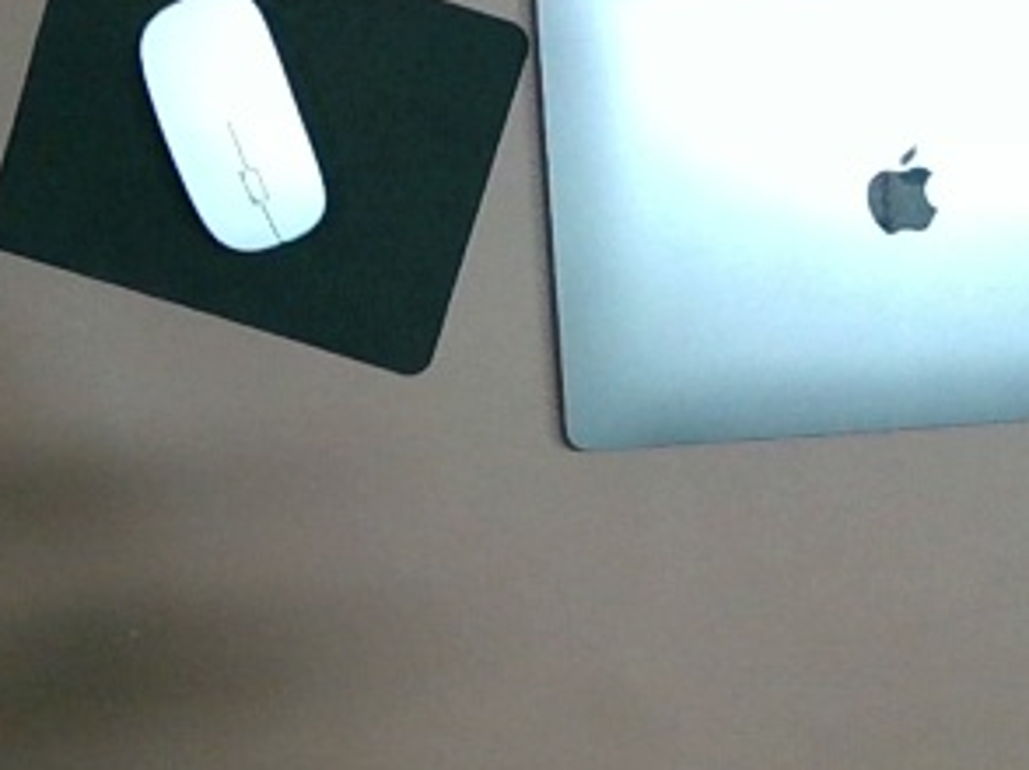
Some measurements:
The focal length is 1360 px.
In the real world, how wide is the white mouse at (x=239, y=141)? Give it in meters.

0.058 m.

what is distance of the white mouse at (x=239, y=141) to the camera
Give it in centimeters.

57.5 cm.

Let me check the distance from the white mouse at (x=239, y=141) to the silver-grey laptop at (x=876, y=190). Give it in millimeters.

276 mm.

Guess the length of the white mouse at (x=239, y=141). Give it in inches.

4.3 in.

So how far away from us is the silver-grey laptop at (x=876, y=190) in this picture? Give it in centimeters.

59.2 cm.

